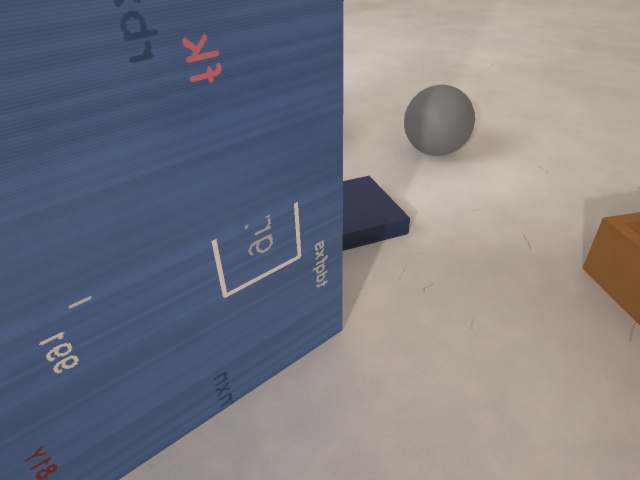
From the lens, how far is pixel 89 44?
81 millimetres

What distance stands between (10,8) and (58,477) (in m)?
0.111

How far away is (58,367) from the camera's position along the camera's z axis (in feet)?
0.350

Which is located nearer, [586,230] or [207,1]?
[207,1]

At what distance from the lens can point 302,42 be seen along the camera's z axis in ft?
0.360

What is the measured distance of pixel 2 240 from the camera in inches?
3.41

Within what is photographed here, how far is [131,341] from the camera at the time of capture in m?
0.117

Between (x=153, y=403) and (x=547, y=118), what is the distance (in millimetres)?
328

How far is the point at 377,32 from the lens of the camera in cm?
55.8

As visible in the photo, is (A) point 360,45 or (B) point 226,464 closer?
(B) point 226,464

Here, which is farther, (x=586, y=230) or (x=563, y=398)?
(x=586, y=230)

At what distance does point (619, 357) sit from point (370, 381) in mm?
91

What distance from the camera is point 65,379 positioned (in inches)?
4.31

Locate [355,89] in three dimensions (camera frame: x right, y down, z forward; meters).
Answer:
(0.031, -0.129, 0.401)

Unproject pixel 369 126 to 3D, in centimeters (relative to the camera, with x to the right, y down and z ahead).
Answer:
(3.6, -8.2, 33.8)

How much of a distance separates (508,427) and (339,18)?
0.131 m

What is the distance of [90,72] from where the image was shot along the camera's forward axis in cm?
8.3
